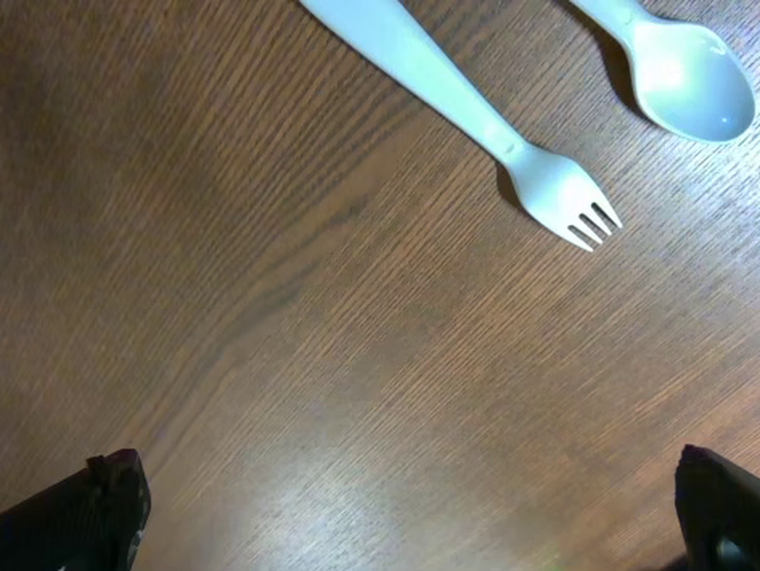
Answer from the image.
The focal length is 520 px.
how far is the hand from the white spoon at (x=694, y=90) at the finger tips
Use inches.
~7 in
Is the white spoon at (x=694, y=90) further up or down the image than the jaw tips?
up
